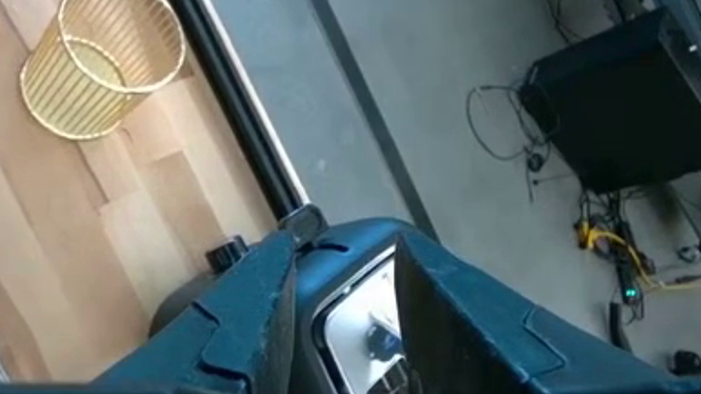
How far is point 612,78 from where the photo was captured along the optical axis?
2167mm

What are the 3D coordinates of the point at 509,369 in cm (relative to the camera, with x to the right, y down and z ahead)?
(1.7, 1.8, 6.6)

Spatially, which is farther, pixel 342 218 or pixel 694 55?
pixel 694 55

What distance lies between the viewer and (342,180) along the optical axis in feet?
5.59

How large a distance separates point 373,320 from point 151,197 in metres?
0.21

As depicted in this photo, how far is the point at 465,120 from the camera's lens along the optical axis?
84.66 inches

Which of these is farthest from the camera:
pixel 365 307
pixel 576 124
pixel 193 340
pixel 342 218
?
pixel 576 124

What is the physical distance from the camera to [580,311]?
233.6 centimetres

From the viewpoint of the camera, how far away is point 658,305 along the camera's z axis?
2.72 m

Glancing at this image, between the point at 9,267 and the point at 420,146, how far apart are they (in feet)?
5.49

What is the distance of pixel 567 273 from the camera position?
91.98 inches

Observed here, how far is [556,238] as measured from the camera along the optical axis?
2350 mm

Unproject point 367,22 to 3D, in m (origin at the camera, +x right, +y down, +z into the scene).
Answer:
(0.054, -0.577, 1.937)

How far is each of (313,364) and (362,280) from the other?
0.05 metres

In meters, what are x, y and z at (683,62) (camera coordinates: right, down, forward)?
(1.131, -0.461, 2.077)

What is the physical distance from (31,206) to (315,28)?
4.907 feet

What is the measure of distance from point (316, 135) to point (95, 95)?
1.34 meters

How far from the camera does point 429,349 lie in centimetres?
9.1

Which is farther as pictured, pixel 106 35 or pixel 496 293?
pixel 106 35

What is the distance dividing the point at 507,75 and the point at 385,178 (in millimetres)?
892

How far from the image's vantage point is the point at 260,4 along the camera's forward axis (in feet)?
5.44

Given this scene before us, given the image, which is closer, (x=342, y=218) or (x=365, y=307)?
(x=365, y=307)

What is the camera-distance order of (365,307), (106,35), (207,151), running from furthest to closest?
(207,151)
(106,35)
(365,307)
